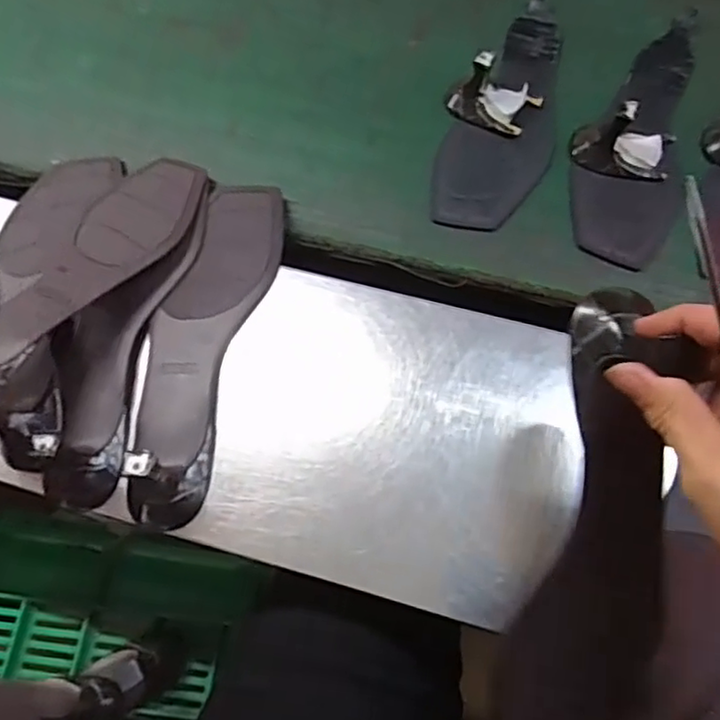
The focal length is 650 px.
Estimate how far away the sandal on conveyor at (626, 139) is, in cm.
51.9
